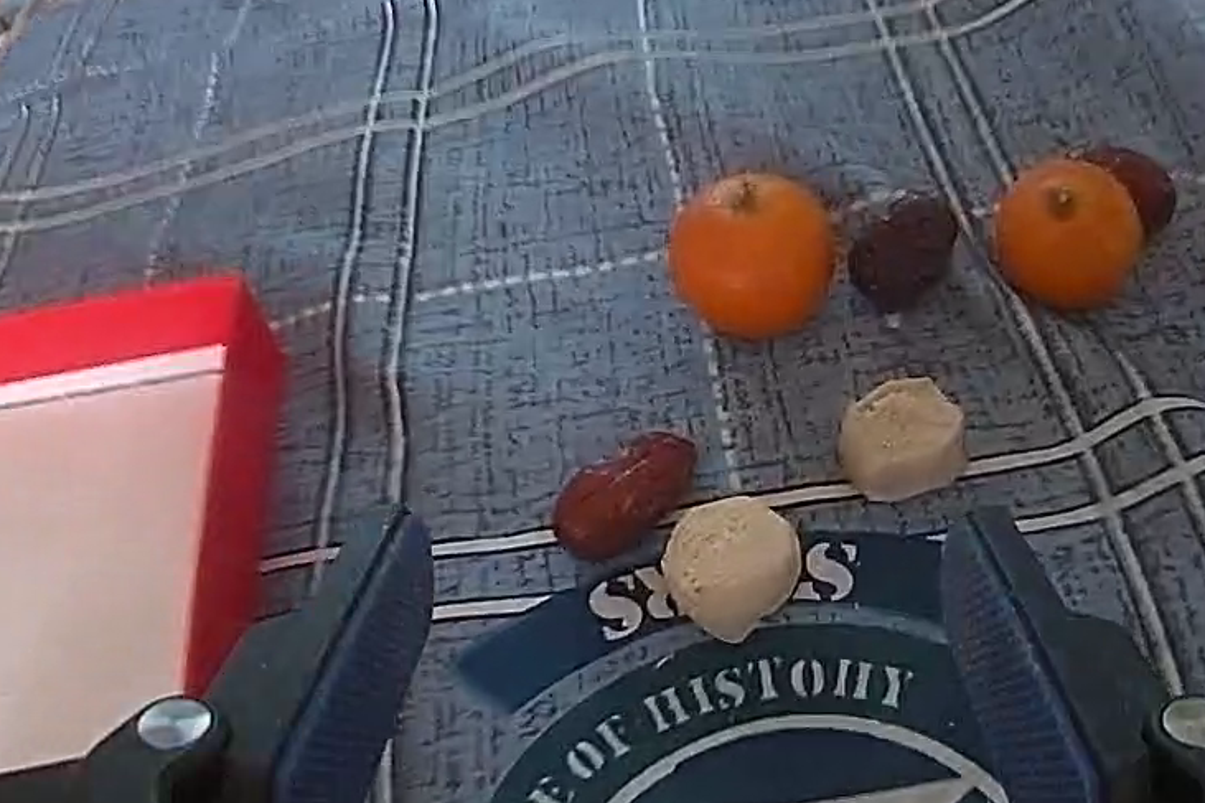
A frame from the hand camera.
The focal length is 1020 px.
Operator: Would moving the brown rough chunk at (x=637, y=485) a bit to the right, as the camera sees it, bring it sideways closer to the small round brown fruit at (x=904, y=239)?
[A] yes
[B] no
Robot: A
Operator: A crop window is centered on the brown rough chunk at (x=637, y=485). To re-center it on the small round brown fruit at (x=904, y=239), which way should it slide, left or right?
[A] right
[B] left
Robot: A
